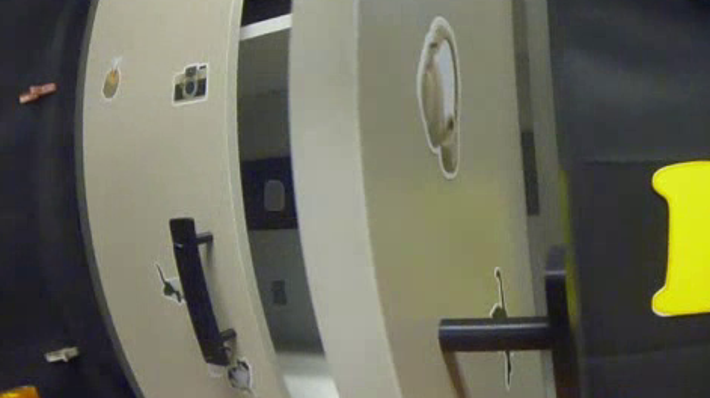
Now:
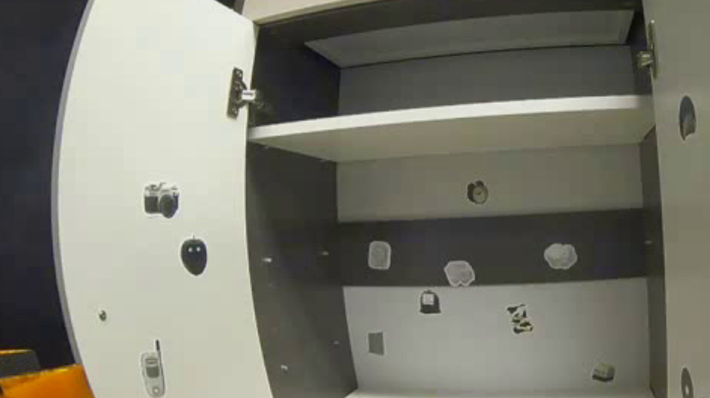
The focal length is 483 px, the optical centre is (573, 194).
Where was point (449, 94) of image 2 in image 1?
hidden
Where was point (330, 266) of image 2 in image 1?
hidden
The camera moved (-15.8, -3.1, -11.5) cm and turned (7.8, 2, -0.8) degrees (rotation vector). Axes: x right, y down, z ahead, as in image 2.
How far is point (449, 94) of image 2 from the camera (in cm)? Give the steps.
Match in image 1: hidden, so can't triangulate
Estimated depth: about 72.8 cm
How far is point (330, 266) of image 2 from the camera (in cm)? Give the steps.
Match in image 1: hidden, so can't triangulate
Estimated depth: about 68.0 cm
